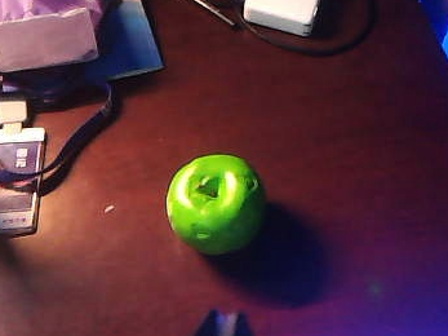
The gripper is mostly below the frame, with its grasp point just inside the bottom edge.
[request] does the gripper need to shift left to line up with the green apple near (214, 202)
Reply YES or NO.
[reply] YES
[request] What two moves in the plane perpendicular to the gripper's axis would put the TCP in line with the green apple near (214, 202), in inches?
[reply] left: 1.8 inches; down: 8.9 inches
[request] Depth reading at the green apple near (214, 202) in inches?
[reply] roughly 18.2 inches
